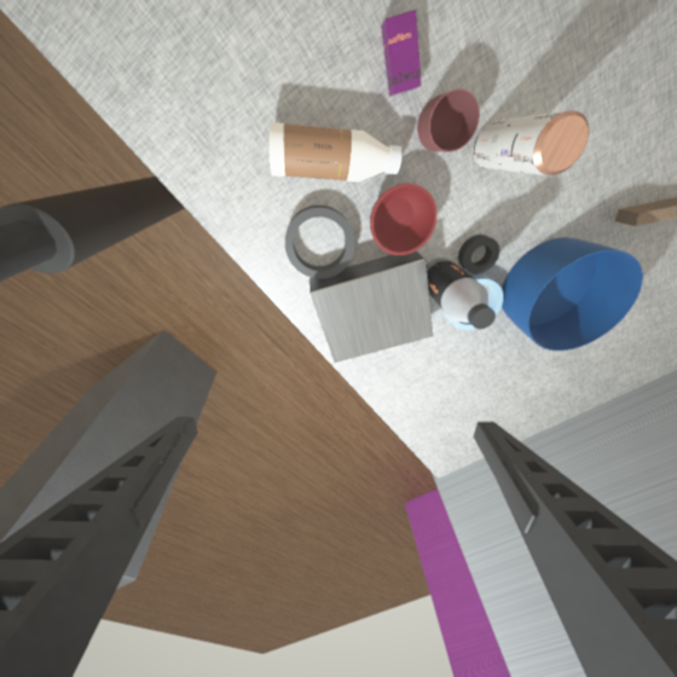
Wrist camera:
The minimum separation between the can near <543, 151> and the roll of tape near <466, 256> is 9.0 cm.
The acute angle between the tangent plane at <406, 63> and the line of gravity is 90 degrees.
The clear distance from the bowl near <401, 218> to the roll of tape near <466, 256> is 7.4 cm.
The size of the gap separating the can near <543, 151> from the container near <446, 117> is 2.2 cm.
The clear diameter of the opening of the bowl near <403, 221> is 8.4 cm.
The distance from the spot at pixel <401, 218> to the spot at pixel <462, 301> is 15.3 cm.
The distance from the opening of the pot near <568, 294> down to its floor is 7.7 cm.
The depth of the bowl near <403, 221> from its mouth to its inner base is 3.7 cm.
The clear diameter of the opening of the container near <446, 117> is 5.7 cm.
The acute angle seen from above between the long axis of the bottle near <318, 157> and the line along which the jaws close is 3 degrees.
